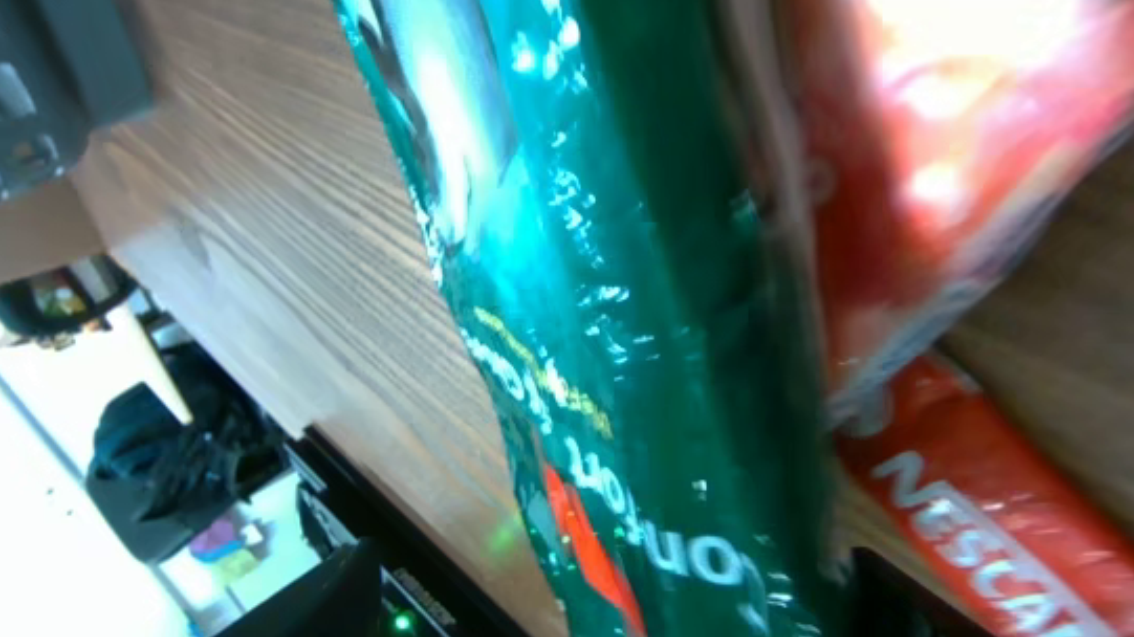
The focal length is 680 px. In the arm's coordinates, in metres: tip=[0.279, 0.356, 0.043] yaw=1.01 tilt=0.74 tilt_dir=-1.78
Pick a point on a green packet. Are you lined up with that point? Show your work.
Green packet: pixel (541, 61)
Going straight down, the gripper lands at: (625, 558)
Offset right in the picture ≈ -0.010 m
Offset up in the picture ≈ 0.068 m
Picture right, in the arm's axes = (cos(yaw), sin(yaw)) = (cos(1.01), sin(1.01)) = (0.532, 0.847)
Picture up, in the arm's axes = (-sin(yaw), cos(yaw)) = (-0.847, 0.532)
Move = offset right × picture right + offset up × picture up = -0.010 × (0.532, 0.847) + 0.068 × (-0.847, 0.532) = (-0.063, 0.028) m
Target = tip + move = (0.279, 0.356) + (-0.063, 0.028) = (0.216, 0.384) m
Distance to move = √((-0.063)² + 0.028²) = 0.069 m
Lined up (within 0.02 m)? 0.069 ≥ 0.02, so no
